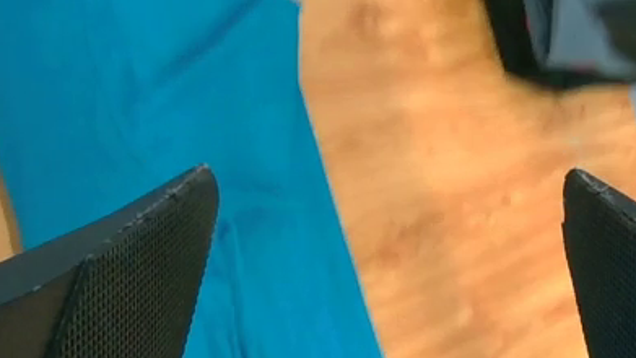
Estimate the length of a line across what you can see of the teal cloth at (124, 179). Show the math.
Real size: about 19.5 cm
Endpoints: (16, 215), (309, 120)
Size in the image = sqrt((309 - 16)^2 + (215 - 120)^2) = 308 px
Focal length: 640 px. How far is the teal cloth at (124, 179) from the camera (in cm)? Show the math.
Distance from the camera = focal length * real size / size in the image = 640 * 19.5 / 308 = 40.5 cm
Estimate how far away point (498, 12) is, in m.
0.63
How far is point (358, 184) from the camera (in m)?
0.49
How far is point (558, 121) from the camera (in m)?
0.66
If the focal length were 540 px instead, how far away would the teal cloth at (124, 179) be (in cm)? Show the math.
Distance from the camera = focal length * real size / size in the image = 540 * 19.5 / 308 = 34.2 cm
